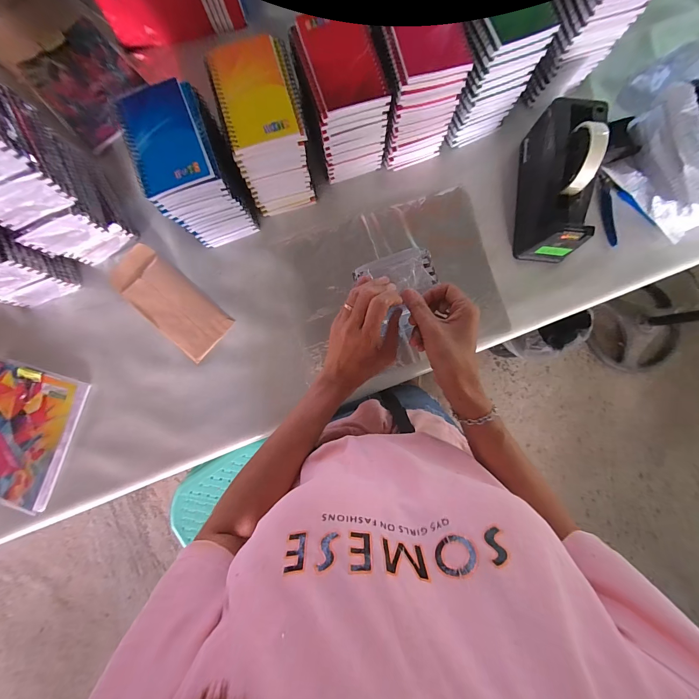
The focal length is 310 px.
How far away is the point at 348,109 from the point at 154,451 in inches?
21.74

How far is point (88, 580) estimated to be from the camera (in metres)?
1.163

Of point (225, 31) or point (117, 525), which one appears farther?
point (117, 525)

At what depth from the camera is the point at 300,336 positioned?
0.499 m

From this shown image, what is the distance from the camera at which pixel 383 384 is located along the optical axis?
49.9 cm

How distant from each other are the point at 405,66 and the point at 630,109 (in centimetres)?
43.4

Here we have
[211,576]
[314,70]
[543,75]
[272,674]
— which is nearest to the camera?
[272,674]

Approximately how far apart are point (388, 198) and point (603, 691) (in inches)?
21.52

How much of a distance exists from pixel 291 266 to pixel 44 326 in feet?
1.302

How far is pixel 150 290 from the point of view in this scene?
1.597 ft

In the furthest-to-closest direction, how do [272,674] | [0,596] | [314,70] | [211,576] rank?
[0,596]
[314,70]
[211,576]
[272,674]

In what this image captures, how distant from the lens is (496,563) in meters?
0.192

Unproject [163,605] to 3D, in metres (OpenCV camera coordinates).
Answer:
(-0.141, 0.194, 0.235)

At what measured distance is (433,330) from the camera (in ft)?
1.106

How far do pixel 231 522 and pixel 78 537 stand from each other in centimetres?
129.3

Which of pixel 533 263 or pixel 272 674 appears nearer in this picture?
pixel 272 674

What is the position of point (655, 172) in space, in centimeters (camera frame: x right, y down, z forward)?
(45.7, -26.4, 46.4)

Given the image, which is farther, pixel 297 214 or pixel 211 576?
pixel 297 214

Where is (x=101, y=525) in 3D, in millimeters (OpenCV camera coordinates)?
(-933, 662, 1167)

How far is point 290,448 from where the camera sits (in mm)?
367

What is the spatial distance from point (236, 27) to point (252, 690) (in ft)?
2.564

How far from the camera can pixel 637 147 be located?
47.9 centimetres

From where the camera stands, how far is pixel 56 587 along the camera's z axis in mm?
1136
